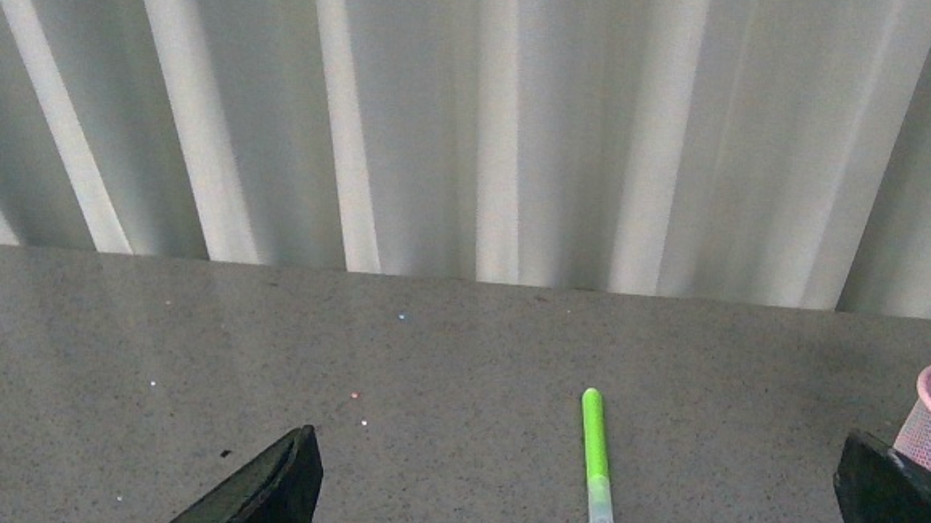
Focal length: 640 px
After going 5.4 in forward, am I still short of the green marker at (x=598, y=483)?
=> Yep.
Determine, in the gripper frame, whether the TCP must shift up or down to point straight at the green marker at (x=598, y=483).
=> Down.
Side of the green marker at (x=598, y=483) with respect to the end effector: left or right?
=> Right.
